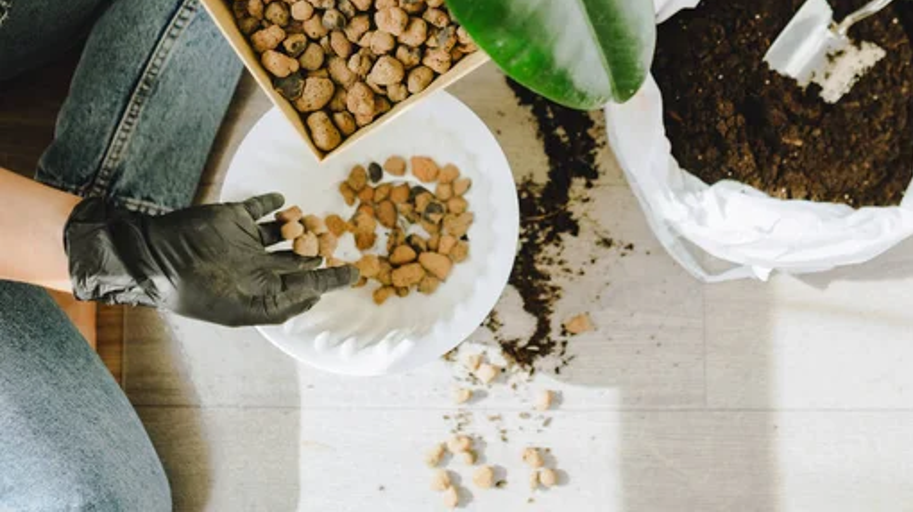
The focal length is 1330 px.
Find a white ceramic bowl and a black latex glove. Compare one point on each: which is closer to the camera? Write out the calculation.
White ceramic bowl: pixel (353, 310), depth ≈ 107.4 cm
Black latex glove: pixel (194, 262), depth ≈ 95.5 cm
Compare the depths: 95.5 < 107.4
Closer to the camera: black latex glove
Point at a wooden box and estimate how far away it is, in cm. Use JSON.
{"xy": [253, 59], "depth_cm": 92.6}
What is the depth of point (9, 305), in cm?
102.2
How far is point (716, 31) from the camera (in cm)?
107.7
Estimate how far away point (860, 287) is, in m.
1.13
